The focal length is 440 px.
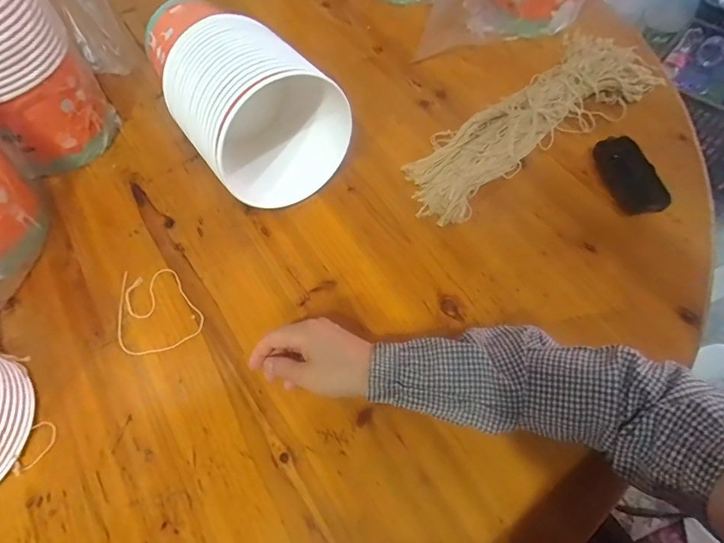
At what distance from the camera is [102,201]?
0.595 meters

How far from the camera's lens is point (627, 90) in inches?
23.26

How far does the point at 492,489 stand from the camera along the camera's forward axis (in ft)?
1.312

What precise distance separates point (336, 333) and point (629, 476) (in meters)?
0.256

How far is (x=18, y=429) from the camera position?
1.464 feet

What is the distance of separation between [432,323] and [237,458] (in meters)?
0.239

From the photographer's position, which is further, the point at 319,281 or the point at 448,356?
the point at 319,281

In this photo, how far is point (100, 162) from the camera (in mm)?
631

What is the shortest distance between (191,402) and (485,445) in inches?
11.72

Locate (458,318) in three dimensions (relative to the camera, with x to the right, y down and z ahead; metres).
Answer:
(0.106, 0.051, 0.482)

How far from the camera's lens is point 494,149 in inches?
21.21

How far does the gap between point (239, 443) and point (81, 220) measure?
0.368m

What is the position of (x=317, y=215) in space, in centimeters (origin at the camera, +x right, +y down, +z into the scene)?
(-5.6, -7.1, 56.4)

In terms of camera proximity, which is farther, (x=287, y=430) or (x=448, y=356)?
(x=287, y=430)

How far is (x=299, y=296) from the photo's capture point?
1.670 feet

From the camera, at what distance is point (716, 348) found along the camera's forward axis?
2.550 ft

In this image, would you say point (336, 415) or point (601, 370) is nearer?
point (601, 370)

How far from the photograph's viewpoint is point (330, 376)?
389 mm

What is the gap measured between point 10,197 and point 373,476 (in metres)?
0.511

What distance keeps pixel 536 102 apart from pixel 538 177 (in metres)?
0.099

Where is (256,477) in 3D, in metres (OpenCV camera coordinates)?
(-0.099, 0.195, 0.421)

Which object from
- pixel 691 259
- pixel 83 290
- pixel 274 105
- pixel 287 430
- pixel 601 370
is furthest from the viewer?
pixel 274 105

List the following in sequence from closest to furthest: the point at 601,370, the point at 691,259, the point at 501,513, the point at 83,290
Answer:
the point at 601,370
the point at 501,513
the point at 691,259
the point at 83,290
